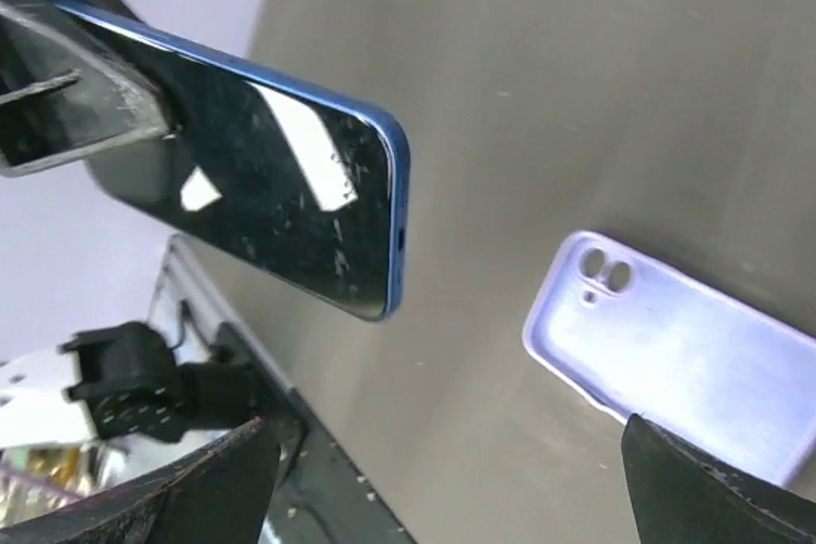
Operator: Looking at the image, does the lavender phone case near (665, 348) sit to the right of the end effector? Write 1 for yes and 0 for no.
Robot: 1
Operator: If the hand keeps moving straight where it points, how far until the fingertips are level with the lavender phone case? A rough figure will do. Reply in plain English.
Robot: 10 cm ahead.
